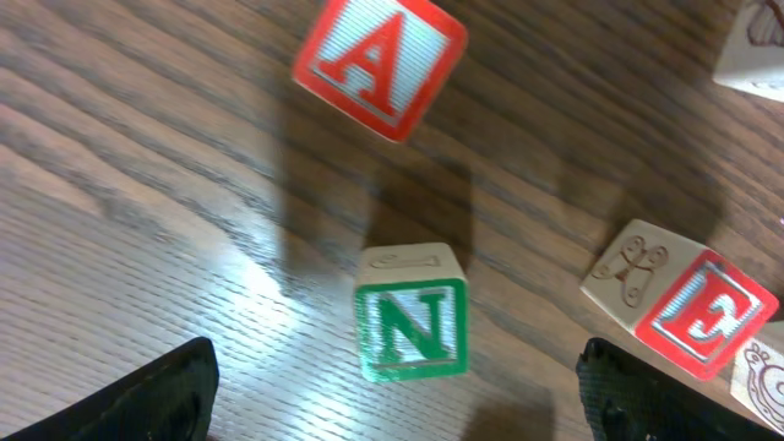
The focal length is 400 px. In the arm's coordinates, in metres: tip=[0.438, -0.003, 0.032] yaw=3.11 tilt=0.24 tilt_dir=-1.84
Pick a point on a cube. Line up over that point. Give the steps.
Cube: pixel (412, 287)
Where the gripper would land: (389, 339)
Offset right in the picture ≈ 0.006 m
Offset up in the picture ≈ 0.015 m
Picture right, in the arm's axes = (cos(yaw), sin(yaw)) = (cos(3.11), sin(3.11)) = (-1.000, 0.032)
Picture up, in the arm's axes = (-sin(yaw), cos(yaw)) = (-0.032, -1.000)
Move = offset right · picture right + offset up · picture up = 0.006 · (-1.000, 0.032) + 0.015 · (-0.032, -1.000) = (-0.006, -0.015) m
Target = tip + move = (0.438, -0.003) + (-0.006, -0.015) = (0.432, -0.018) m
Length of the move = √((-0.006)² + (-0.015)²) = 0.016 m
Already lined up (within 0.02 m)? 0.016 < 0.02, so yes
